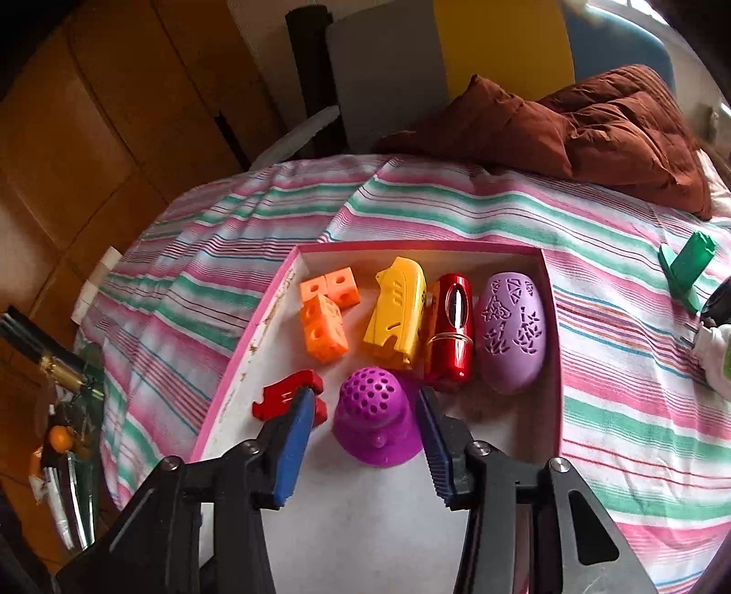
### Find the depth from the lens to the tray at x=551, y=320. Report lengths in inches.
5.0 inches.

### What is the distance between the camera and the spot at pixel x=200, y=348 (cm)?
23.9 centimeters.

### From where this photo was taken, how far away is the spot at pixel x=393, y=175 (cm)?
30.6 centimeters.

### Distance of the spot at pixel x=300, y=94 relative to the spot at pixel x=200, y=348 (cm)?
130.2 centimeters.

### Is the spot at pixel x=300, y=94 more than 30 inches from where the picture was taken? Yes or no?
Yes.

